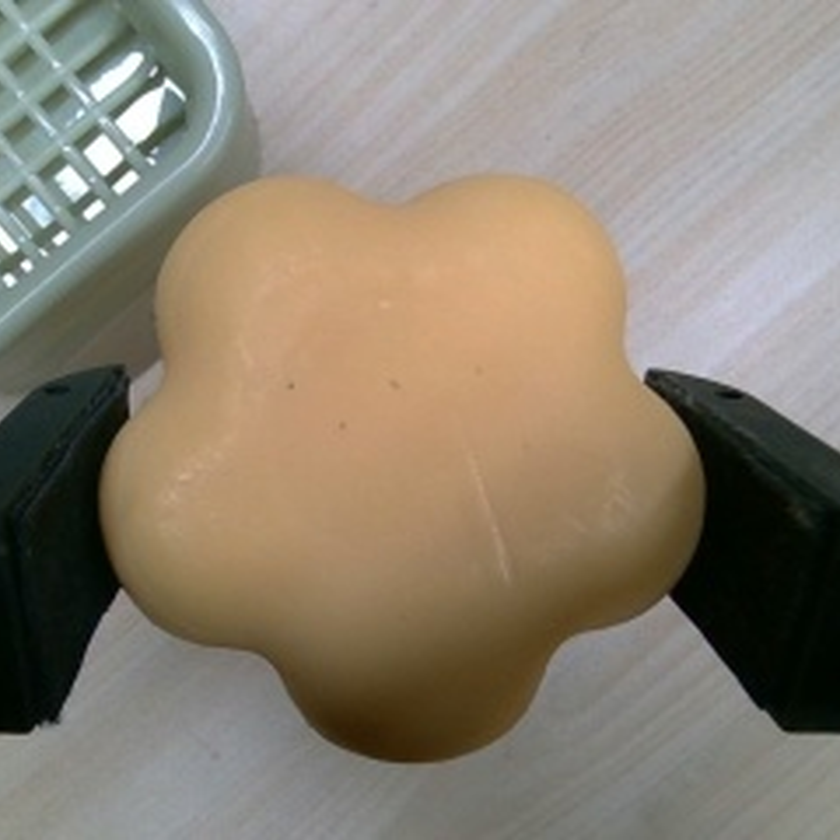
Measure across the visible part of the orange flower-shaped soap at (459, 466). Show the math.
Physical size ≈ 5.8 cm
Opposite edges: (106, 472), (697, 463)
Size in the image = √((697 − 106)² + (472 − 463)²) = 591 px
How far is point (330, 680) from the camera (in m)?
0.069
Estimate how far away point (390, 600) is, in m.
0.067
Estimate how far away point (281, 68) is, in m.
0.160
